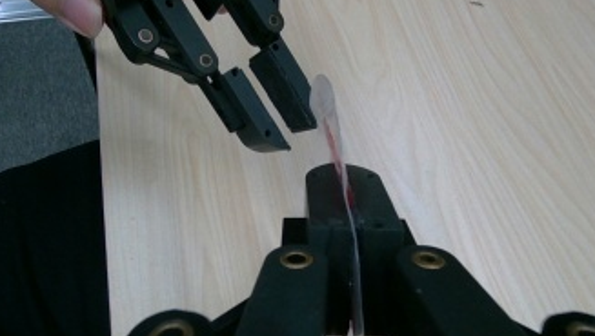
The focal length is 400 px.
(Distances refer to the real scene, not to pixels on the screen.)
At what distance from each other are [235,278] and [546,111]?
1.017ft

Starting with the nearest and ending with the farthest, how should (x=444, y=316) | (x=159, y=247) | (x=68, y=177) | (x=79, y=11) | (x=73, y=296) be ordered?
1. (x=444, y=316)
2. (x=79, y=11)
3. (x=159, y=247)
4. (x=73, y=296)
5. (x=68, y=177)

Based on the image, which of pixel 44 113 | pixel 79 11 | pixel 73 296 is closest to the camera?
pixel 79 11

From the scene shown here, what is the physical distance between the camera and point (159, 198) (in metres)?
0.300

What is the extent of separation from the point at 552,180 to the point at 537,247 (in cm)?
6.3

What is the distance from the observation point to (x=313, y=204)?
3.53 inches

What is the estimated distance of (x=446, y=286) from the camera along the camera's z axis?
6.4 cm

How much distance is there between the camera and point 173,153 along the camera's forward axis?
316 millimetres

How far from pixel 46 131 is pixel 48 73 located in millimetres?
178

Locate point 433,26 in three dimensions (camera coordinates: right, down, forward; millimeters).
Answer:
(135, -141, 390)

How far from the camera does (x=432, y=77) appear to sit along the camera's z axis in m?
0.363

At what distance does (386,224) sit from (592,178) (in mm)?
340

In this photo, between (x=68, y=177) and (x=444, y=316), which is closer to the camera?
(x=444, y=316)

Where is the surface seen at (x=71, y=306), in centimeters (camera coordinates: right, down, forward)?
(-19.0, 11.7, 33.4)

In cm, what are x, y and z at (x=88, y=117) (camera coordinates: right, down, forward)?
(-53.9, -13.1, 102.6)

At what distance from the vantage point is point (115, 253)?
281 millimetres

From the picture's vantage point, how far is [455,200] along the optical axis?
0.313 meters

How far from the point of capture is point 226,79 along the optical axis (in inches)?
5.98

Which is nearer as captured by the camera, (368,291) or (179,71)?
(368,291)

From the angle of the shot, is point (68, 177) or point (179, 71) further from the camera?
point (68, 177)

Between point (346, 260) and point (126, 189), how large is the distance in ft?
0.854

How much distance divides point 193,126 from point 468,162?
23.0cm

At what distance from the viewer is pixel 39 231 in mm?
346
